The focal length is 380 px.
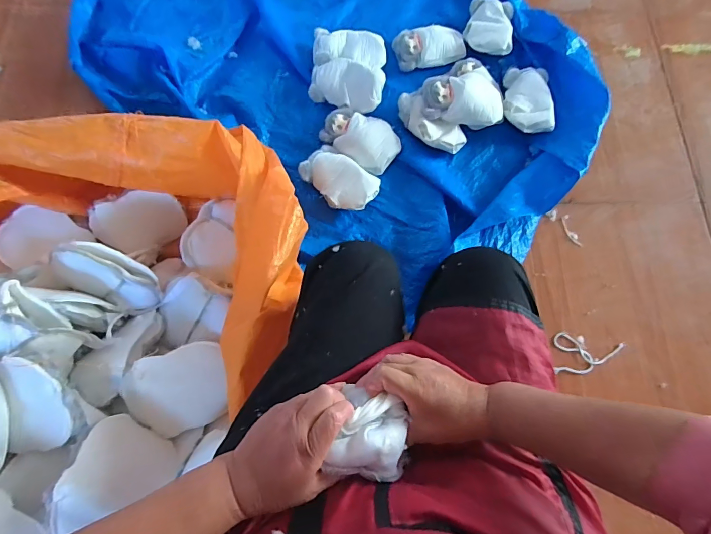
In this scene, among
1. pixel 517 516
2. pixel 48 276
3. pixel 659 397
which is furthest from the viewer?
pixel 659 397

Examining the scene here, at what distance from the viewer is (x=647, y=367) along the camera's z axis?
0.79 meters

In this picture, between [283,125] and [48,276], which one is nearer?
[48,276]

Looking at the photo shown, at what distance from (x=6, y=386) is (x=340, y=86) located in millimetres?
859

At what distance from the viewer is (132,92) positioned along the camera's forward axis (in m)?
0.99

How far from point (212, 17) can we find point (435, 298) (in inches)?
39.11

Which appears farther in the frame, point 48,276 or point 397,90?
point 397,90

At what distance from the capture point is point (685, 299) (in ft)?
2.76

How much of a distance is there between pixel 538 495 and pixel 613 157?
32.90 inches

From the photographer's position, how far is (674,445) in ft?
0.90

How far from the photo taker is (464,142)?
91.3 centimetres

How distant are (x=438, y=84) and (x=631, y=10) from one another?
0.64 m

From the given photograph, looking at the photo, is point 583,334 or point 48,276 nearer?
point 48,276

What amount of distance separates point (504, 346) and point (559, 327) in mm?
477

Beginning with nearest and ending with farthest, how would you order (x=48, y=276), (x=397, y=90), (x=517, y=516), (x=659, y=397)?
(x=517, y=516), (x=48, y=276), (x=659, y=397), (x=397, y=90)

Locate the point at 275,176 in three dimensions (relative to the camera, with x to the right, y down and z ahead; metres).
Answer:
(-0.139, -0.156, 0.659)

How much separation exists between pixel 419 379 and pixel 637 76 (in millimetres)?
1101

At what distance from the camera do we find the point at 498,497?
349mm

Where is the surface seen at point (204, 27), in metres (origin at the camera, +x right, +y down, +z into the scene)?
(-0.400, -0.634, 1.019)

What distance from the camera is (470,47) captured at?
3.232 ft

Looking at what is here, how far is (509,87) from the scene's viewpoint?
3.090ft

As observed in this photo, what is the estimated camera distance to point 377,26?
3.369ft

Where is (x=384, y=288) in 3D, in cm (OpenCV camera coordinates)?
(3.9, 2.9, 49.9)
